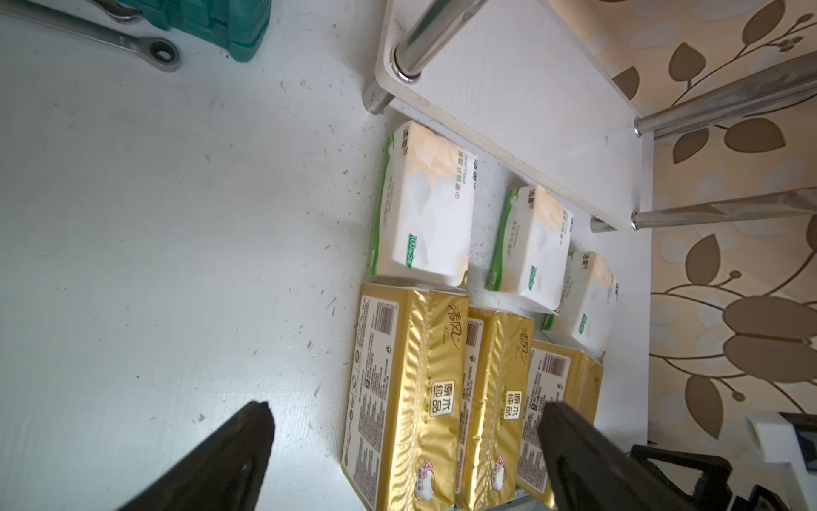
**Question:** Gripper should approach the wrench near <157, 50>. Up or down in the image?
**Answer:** Up.

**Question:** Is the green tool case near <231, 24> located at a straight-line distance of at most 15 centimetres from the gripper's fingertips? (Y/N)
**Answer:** N.

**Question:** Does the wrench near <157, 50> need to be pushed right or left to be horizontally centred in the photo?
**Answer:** Right.

